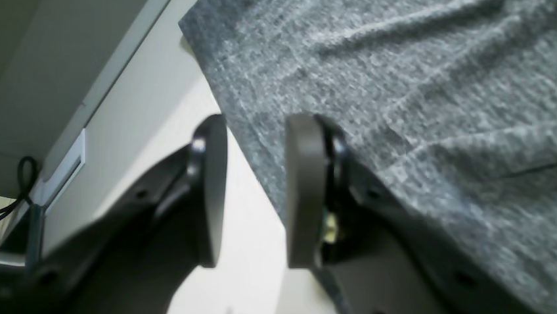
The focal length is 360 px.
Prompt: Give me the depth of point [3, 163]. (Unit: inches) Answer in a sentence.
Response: The range from the camera to point [3, 163] is 22.6in.

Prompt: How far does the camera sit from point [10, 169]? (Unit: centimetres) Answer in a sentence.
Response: The estimated depth of point [10, 169] from the camera is 58.8cm.

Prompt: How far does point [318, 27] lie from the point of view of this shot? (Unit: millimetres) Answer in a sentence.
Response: The depth of point [318, 27] is 245mm.

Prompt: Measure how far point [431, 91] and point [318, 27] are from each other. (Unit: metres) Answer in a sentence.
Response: Taking depth into account, point [431, 91] and point [318, 27] are 0.102m apart.

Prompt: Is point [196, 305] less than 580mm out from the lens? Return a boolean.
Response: True

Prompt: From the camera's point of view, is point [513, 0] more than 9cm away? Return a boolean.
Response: True

